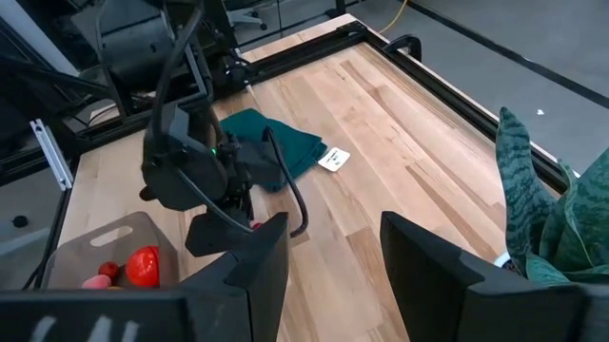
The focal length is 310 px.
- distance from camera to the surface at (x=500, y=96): 1.78 m
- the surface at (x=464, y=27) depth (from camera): 2.36 m
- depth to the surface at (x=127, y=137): 0.71 m
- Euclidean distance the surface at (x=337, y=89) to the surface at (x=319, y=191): 0.27 m
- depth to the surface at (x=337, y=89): 0.66 m
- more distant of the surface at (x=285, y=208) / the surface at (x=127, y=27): The surface at (x=285, y=208)
